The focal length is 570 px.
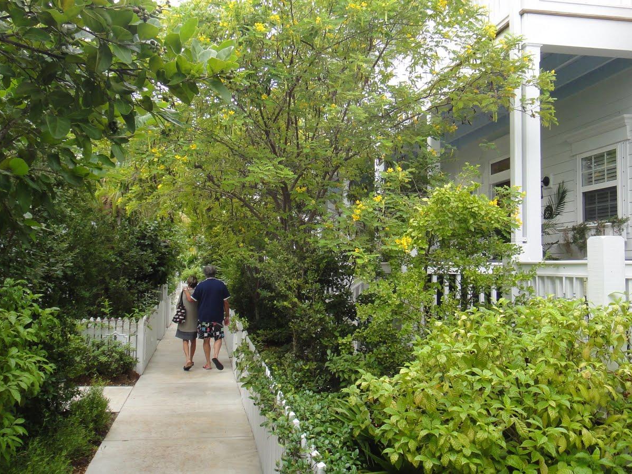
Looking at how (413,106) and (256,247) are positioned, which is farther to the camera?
(256,247)

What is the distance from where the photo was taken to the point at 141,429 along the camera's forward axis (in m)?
6.20

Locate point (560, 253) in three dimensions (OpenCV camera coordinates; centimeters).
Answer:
(409, 27, 971)

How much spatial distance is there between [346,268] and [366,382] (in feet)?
9.04

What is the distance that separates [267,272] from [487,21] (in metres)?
4.55

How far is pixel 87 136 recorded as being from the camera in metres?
2.80

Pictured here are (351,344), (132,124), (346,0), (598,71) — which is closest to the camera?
(132,124)

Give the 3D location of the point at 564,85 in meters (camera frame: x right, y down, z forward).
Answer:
(4.23, -2.57, 9.87)

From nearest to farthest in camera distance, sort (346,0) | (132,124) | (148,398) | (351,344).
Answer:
(132,124) → (351,344) → (346,0) → (148,398)

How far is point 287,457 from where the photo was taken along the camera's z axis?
383 centimetres

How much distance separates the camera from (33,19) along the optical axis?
2520mm

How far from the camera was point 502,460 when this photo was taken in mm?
3068

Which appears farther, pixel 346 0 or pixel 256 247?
pixel 256 247

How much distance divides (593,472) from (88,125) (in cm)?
306

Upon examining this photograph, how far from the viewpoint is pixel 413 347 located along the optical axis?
4551 mm

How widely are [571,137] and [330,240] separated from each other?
6076mm

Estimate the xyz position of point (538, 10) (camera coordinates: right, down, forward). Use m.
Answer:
(2.64, -2.69, 6.88)

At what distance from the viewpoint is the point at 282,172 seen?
616 centimetres

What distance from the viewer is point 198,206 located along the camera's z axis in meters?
8.48

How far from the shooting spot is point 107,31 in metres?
2.45

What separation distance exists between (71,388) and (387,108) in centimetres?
466

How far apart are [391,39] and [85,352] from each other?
5.15m
